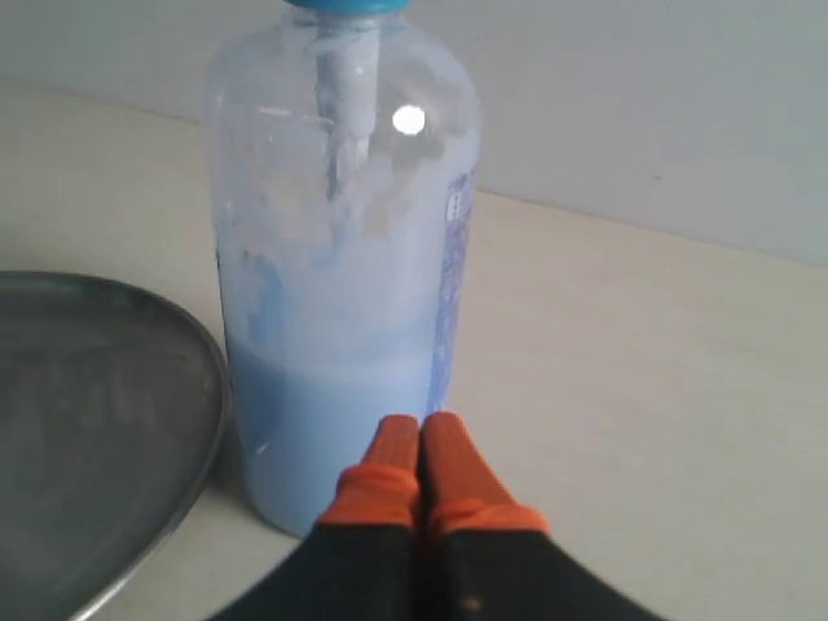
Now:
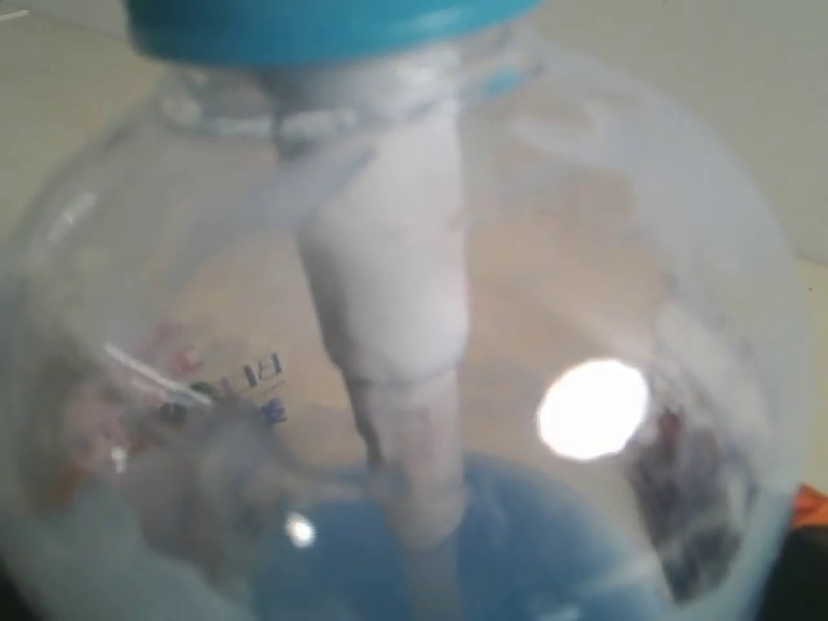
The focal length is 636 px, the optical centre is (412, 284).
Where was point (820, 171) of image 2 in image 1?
[585, 146]
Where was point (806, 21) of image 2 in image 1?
[561, 44]
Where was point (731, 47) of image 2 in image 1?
[519, 63]
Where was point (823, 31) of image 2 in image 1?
[572, 50]
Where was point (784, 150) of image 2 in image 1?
[561, 133]
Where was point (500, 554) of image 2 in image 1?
on the gripper
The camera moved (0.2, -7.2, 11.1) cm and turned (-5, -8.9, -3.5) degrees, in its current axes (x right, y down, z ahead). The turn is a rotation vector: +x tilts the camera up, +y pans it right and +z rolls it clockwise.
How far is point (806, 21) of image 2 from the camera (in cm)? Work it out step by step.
Match in image 1: (561, 44)
Lens distortion: small
With the camera's turn undone = (561, 44) rotated by (5, 8.9, 3.5) degrees = (696, -23)
Parallax in x = 696 - 806 = -110 px
Pixels from centre = 696 - 412 = 284 px
Depth = (focal length × move right - pixels from centre × move ahead) / parallax = (636 × 0.2 - 284 × 11.1) / (-110) = (127.2 - 3152.4) / (-110) = -3025.2 / (-110) = 27.5 cm
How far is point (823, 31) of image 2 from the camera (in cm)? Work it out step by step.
Match in image 1: (572, 50)
Lens distortion: small
With the camera's turn undone = (572, 50) rotated by (5, 8.9, 3.5) degrees = (708, -16)
Parallax in x = 708 - 823 = -115 px
Pixels from centre = 708 - 412 = 296 px
Depth = (focal length × move right - pixels from centre × move ahead) / parallax = (636 × 0.2 - 296 × 11.1) / (-115) = (127.2 - 3285.6) / (-115) = -3158.4 / (-115) = 27.5 cm
